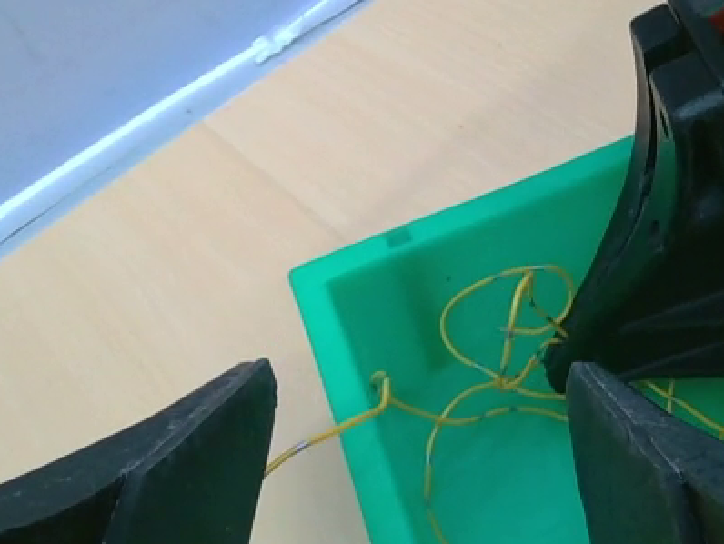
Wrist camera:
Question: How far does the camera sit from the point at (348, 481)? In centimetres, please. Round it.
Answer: 26cm.

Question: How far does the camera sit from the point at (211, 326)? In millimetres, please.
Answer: 314mm.

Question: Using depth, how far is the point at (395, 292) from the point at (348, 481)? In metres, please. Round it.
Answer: 0.08m.

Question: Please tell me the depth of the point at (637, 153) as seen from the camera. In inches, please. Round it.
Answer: 7in.

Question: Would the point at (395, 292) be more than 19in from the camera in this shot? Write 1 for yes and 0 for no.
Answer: 0

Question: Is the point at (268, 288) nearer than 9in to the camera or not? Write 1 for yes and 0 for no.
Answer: 0

